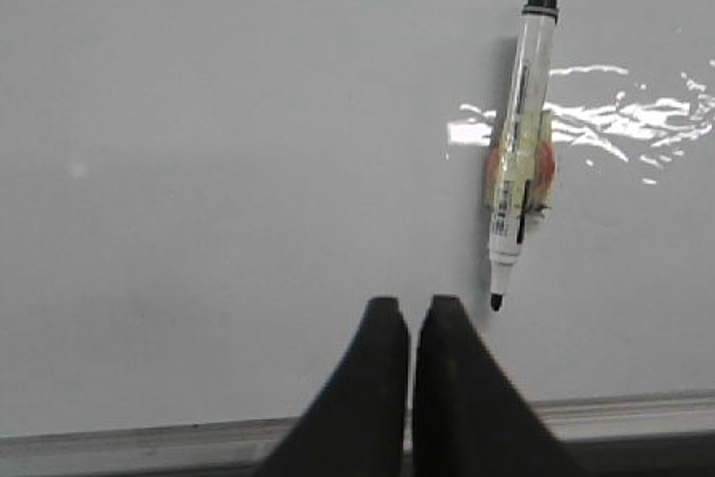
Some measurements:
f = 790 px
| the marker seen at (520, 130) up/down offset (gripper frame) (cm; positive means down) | 4.3 |
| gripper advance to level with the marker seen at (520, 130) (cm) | 20.9 |
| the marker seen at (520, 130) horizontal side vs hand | right |
